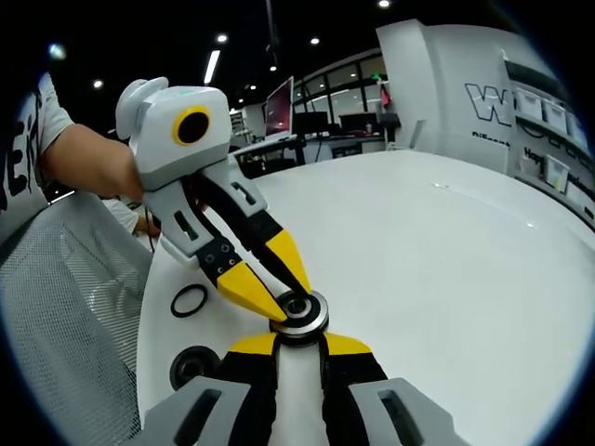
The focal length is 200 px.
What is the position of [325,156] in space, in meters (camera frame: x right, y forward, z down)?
(0.286, 2.050, -0.877)

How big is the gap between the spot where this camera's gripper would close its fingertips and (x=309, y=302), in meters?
0.017

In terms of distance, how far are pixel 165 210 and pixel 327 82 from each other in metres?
4.805

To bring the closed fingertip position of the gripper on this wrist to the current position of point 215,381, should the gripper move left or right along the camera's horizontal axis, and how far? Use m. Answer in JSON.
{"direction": "left", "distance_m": 0.035}

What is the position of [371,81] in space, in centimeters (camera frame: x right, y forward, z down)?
(132.2, 263.3, -286.2)

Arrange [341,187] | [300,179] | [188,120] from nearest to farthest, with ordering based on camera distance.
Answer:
1. [188,120]
2. [341,187]
3. [300,179]

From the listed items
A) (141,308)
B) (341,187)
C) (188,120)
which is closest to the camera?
(188,120)

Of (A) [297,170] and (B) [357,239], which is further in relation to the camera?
(A) [297,170]

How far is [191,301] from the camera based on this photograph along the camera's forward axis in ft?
0.552

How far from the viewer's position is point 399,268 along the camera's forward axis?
0.170 m

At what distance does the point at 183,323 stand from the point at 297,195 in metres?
0.315

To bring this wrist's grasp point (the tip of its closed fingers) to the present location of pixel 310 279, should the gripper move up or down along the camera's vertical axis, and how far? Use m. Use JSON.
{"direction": "up", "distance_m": 0.021}

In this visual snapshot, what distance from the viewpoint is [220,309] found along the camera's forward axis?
0.514 feet

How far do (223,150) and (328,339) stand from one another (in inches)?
5.95

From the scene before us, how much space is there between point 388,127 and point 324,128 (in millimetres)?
866

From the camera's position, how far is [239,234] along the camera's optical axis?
0.491ft

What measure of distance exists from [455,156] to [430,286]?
117.2 centimetres

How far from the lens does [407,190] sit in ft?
1.171

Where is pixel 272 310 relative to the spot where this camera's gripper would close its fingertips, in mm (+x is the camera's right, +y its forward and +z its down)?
(-20, -15, -17)

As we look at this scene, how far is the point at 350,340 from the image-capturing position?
92mm

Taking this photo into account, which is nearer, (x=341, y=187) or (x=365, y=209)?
(x=365, y=209)

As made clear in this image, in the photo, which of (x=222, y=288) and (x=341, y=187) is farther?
(x=341, y=187)

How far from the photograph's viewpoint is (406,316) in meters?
0.124

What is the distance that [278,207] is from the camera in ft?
1.143

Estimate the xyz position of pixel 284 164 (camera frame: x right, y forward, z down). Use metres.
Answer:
(-0.205, 2.537, -0.954)

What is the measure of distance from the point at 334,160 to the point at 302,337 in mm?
723

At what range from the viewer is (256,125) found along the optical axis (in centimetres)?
461.6
